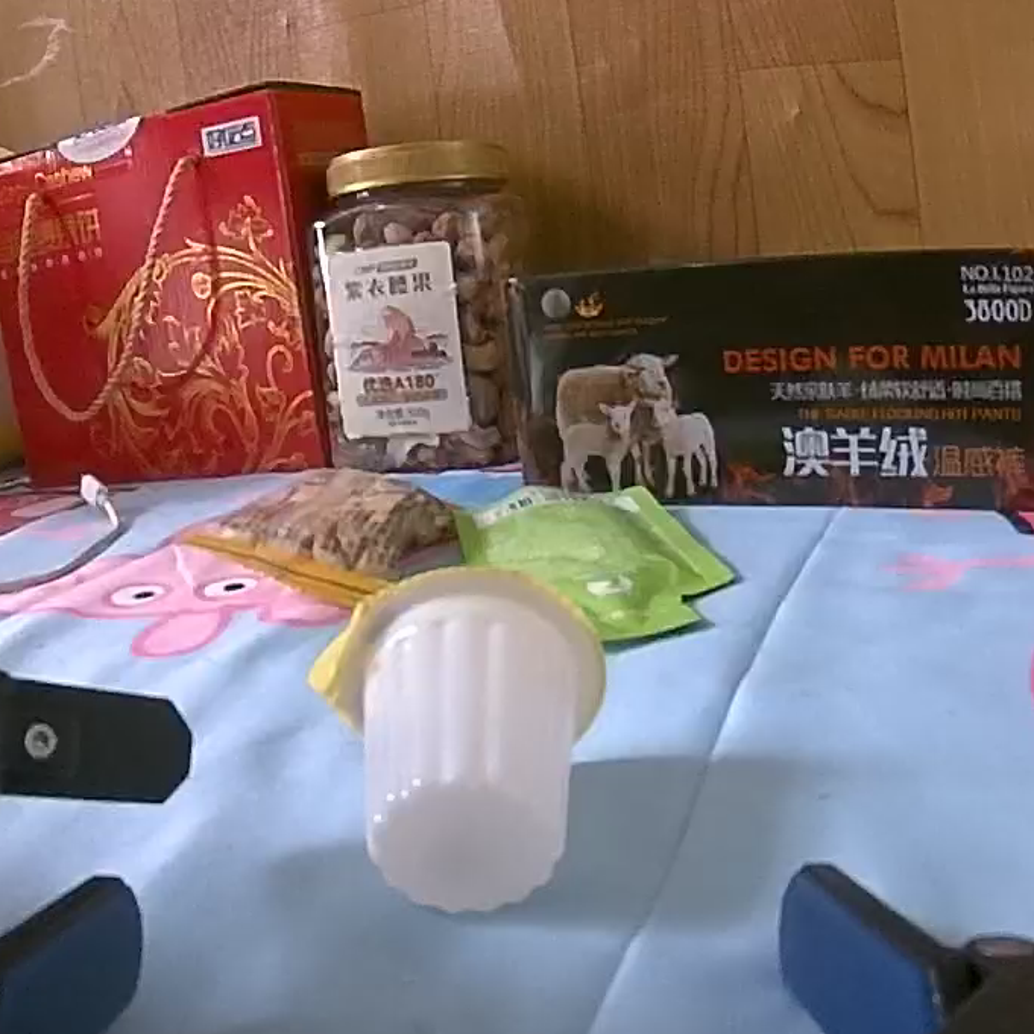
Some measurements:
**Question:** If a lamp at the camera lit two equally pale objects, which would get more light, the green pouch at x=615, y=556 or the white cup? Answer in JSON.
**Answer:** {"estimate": "the white cup"}

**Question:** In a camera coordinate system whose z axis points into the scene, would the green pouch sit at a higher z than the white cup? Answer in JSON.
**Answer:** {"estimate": "yes"}

